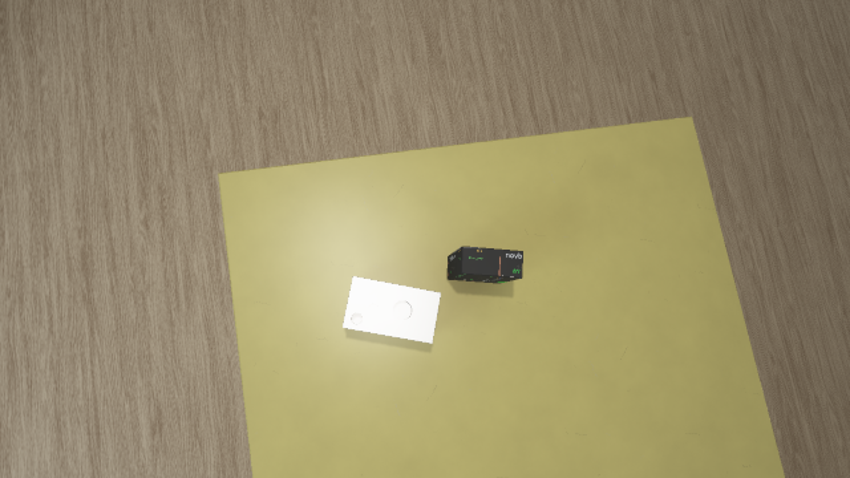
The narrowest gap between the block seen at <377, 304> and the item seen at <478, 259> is 3 centimeters.
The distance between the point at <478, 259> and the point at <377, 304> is 14 centimeters.
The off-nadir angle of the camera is 12 degrees.
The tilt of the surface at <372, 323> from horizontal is 0 degrees.
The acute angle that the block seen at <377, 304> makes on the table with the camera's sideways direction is 10 degrees.
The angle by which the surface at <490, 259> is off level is 0 degrees.
